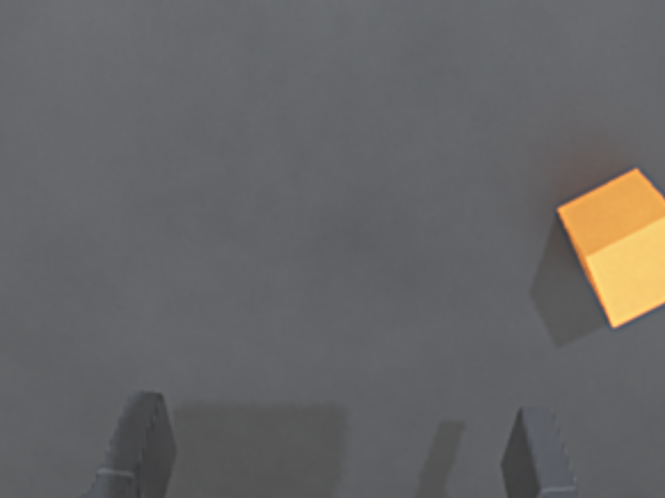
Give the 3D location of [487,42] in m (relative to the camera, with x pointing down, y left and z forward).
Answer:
(-0.050, -0.038, 0.134)

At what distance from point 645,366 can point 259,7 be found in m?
0.170

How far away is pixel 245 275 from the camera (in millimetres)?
173

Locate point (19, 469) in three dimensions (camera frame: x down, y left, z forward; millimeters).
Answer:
(105, 150, 241)

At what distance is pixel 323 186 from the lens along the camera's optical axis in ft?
0.515

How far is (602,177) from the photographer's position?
15.0 cm

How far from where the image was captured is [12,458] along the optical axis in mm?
236

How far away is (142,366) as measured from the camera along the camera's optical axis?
0.644 feet

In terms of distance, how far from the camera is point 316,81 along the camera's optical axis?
0.466 feet

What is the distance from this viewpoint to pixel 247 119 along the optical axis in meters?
0.148

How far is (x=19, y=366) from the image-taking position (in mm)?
203

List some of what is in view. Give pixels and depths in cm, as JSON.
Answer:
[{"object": "cube", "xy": [629, 245], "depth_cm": 13.1}]
